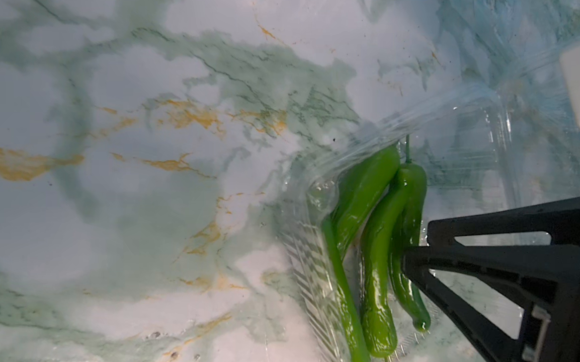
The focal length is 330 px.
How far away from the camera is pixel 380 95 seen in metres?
0.21

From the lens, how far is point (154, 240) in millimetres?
147

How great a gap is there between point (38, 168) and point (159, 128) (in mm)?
48

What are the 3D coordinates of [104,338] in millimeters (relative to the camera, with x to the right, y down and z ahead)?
(-79, 63, 138)

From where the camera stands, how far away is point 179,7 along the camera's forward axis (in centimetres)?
15.2

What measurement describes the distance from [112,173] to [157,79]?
4.3 cm

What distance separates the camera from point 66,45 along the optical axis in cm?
13.1

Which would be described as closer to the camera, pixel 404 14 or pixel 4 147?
pixel 4 147

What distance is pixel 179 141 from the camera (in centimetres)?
15.2

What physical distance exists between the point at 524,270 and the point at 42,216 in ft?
0.62

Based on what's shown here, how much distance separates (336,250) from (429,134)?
11.2 centimetres

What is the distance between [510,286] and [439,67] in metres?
0.15

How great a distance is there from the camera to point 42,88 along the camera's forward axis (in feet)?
0.42

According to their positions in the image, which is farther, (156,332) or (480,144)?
(480,144)

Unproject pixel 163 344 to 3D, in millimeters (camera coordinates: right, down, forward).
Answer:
(-59, 71, 149)

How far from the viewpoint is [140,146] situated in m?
0.14

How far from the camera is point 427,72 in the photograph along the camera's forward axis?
0.755 ft

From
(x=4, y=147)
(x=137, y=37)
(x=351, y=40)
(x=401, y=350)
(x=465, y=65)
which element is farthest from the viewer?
(x=465, y=65)

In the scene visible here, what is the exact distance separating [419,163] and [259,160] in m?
0.12

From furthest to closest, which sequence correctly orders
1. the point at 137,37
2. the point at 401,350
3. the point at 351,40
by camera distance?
the point at 401,350, the point at 351,40, the point at 137,37

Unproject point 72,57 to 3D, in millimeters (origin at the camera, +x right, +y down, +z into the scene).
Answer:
(-85, -45, 132)

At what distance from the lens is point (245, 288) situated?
169 millimetres

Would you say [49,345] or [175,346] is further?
[175,346]
